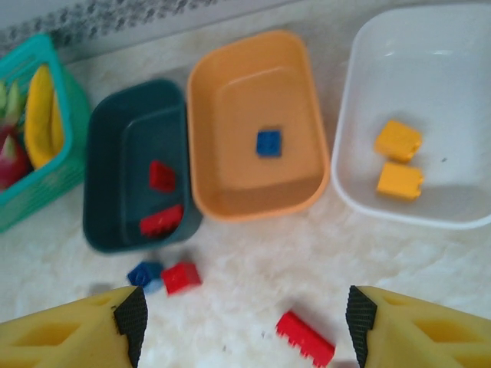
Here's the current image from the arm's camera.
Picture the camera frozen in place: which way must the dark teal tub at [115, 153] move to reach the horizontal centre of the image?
right

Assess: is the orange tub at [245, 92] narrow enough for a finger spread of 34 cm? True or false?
True

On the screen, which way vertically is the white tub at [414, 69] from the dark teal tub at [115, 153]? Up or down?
up

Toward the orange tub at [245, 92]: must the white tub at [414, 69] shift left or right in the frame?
left

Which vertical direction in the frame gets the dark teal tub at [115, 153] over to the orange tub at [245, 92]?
up

